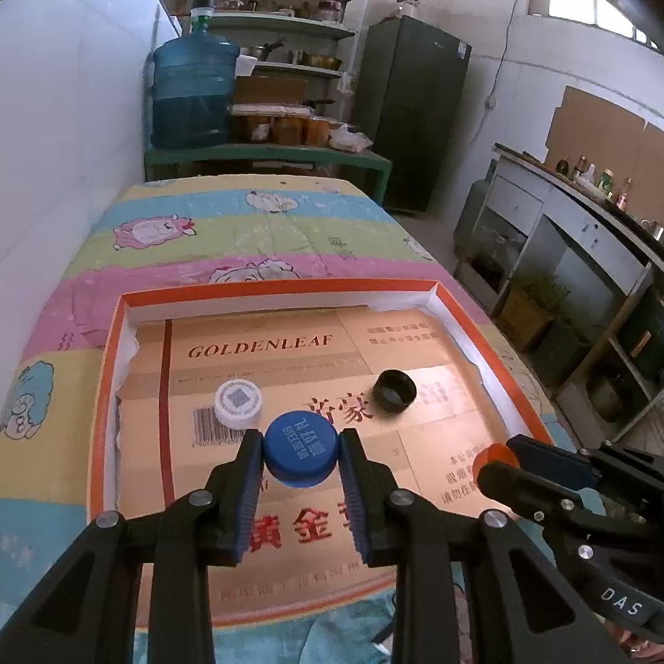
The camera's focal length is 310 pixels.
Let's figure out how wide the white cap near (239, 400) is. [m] 0.028 m
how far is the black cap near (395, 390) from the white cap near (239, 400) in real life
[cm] 11.1 cm
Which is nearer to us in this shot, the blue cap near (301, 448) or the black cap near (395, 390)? the blue cap
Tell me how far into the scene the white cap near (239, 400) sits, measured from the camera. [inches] 7.2 in
